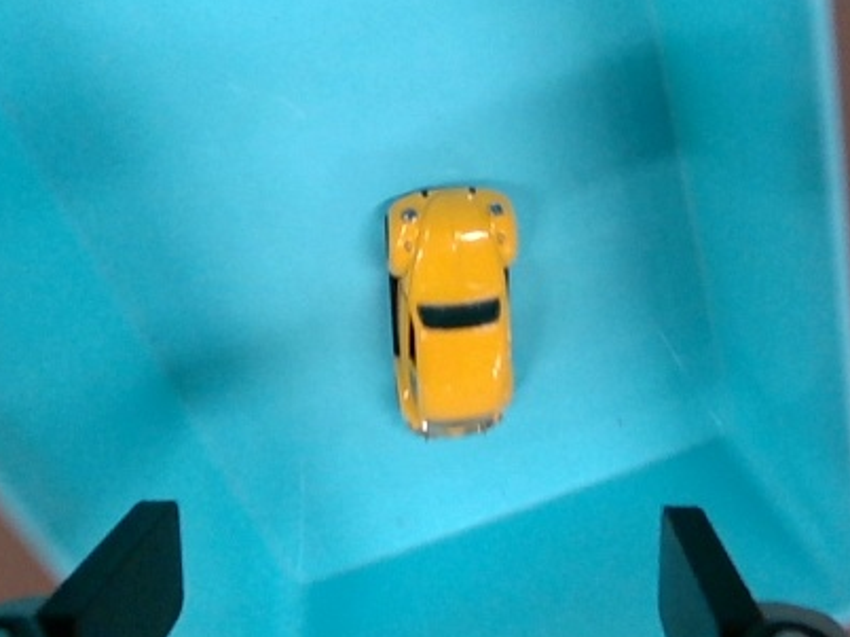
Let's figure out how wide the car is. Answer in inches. 2
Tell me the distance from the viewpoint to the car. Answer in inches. 12
